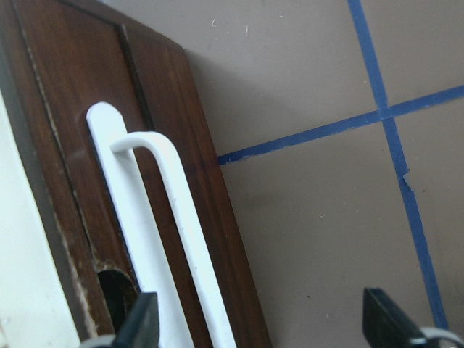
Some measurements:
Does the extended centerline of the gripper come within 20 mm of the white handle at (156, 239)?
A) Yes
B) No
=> B) No
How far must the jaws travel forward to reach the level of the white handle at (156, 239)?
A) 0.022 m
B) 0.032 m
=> B) 0.032 m
